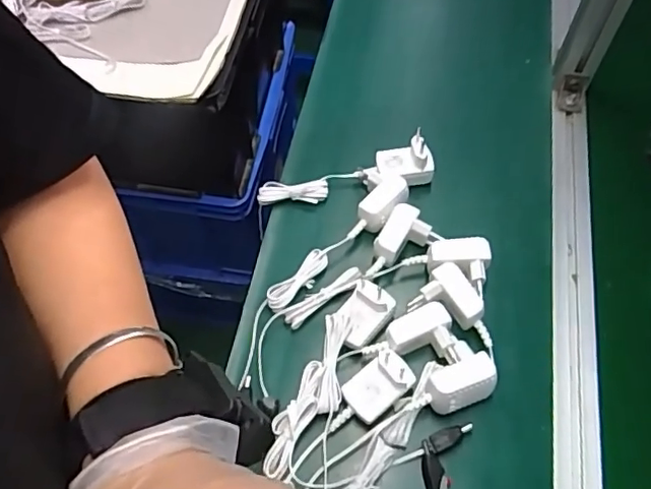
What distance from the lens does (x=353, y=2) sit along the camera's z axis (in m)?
0.94

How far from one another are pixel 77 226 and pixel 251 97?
2.230 ft

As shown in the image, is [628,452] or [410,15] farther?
[410,15]

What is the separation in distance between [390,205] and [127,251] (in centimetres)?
30.8

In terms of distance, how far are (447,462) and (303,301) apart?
0.627ft

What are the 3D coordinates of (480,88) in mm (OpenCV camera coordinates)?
(222, -222, 800)

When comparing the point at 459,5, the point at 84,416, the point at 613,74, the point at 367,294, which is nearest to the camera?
the point at 84,416

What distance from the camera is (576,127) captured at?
2.262ft

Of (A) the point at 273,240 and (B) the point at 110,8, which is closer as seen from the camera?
(A) the point at 273,240

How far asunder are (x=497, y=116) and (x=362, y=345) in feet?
1.41

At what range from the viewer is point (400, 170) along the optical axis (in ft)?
2.05

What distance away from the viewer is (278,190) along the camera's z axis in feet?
2.04

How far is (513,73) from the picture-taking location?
0.77 metres

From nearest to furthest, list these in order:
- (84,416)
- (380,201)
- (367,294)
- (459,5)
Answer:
(84,416), (367,294), (380,201), (459,5)

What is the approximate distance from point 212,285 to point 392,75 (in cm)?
55.1

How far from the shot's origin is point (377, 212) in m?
0.59

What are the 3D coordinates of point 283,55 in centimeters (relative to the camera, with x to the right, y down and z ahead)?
(-7.6, -34.8, 104.2)

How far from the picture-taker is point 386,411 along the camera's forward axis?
1.692 feet

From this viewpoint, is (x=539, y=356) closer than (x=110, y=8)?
Yes

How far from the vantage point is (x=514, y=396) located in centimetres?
52.7

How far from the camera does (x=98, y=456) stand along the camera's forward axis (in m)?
0.25

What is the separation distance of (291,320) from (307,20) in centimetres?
190.5

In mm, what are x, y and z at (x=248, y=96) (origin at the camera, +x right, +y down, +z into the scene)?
(-130, -251, 962)
